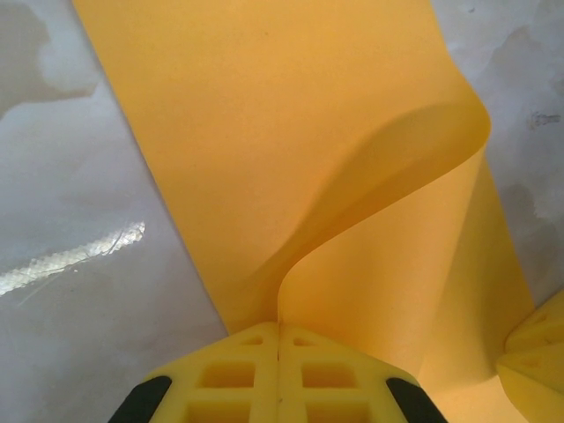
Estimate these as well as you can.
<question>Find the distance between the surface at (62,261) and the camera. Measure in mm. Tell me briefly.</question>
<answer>The distance between the lens and the surface at (62,261) is 84 mm.</answer>
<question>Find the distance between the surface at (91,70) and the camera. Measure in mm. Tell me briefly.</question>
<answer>The distance between the lens and the surface at (91,70) is 84 mm.</answer>
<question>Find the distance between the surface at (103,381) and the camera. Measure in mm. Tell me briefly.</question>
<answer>The distance between the lens and the surface at (103,381) is 88 mm.</answer>
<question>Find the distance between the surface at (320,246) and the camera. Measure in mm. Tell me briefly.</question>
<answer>The distance between the lens and the surface at (320,246) is 99 mm.</answer>
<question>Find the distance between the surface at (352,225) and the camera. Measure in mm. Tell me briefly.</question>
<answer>The distance between the lens and the surface at (352,225) is 101 mm.</answer>
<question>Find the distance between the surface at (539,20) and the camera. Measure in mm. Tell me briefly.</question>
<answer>The distance between the lens and the surface at (539,20) is 114 mm.</answer>
